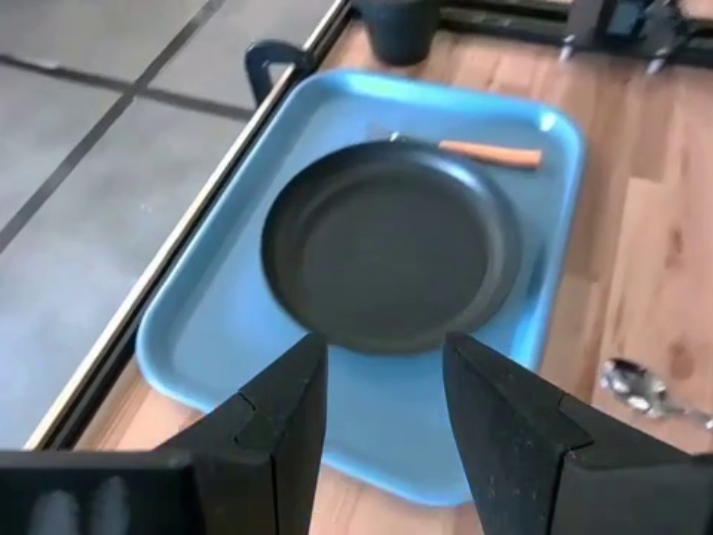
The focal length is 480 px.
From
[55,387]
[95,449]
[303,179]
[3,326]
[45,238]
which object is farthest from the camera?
[45,238]

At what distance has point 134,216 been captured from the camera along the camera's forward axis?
1742mm

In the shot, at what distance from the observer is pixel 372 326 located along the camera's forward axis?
1.469 ft

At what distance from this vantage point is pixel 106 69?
7.370 feet

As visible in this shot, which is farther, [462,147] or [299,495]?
[462,147]

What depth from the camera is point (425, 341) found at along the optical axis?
424mm

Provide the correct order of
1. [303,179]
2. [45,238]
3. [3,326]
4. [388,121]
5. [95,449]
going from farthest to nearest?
[45,238], [3,326], [388,121], [303,179], [95,449]

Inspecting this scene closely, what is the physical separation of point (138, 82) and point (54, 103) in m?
0.395

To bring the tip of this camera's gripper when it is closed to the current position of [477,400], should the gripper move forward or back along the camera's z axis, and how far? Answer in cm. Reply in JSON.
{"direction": "back", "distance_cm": 2.4}

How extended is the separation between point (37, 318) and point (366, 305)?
1.524 metres

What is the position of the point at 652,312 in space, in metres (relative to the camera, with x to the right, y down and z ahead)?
(0.274, 0.042, 0.446)

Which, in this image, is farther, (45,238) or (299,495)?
(45,238)

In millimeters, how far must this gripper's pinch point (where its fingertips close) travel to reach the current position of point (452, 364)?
16

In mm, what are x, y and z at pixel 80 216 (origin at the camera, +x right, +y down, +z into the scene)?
(-1031, -191, 1771)

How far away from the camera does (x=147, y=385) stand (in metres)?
0.450

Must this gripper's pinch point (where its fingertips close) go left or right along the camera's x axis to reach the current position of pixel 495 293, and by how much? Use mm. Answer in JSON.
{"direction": "right", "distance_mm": 118}

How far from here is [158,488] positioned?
0.035 metres

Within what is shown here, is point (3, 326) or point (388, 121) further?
point (3, 326)

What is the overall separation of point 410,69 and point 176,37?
82.61 inches

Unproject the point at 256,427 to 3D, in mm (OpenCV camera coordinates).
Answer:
(-13, 21, 63)

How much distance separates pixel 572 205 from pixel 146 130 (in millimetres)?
1923

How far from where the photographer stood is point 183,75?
215.6 cm

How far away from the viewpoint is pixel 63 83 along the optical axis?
222.2 centimetres

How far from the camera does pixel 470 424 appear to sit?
9.0 centimetres

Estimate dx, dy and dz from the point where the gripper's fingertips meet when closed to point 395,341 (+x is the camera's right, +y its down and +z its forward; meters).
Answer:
(0.027, 0.046, 0.322)

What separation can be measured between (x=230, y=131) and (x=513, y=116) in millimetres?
1553

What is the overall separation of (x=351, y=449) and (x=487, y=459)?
34.3 cm
